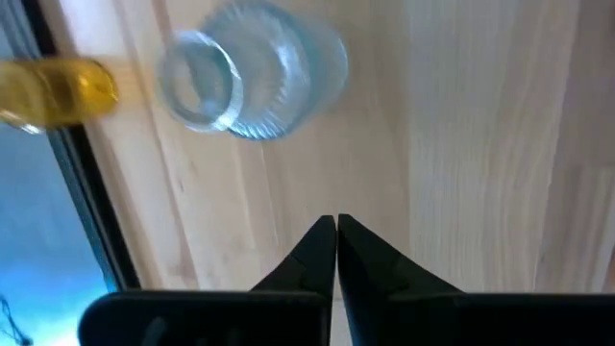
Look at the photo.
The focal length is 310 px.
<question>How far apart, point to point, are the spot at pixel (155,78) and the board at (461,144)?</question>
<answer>27.2 centimeters.</answer>
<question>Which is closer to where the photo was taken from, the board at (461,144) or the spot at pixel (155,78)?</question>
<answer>The board at (461,144).</answer>
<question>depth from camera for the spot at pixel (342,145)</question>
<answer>22.3 centimeters.</answer>
